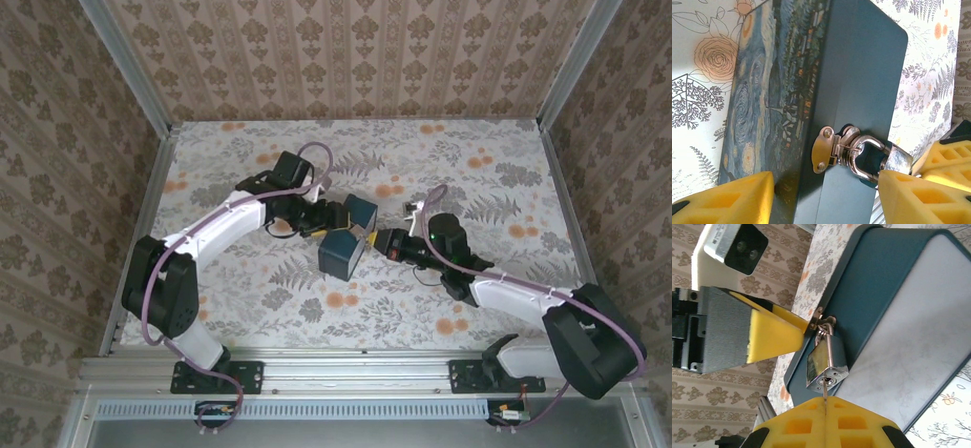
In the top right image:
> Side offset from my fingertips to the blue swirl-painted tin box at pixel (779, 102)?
About 2.6 centimetres left.
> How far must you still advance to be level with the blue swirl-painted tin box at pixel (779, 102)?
Looks like 2.4 centimetres.
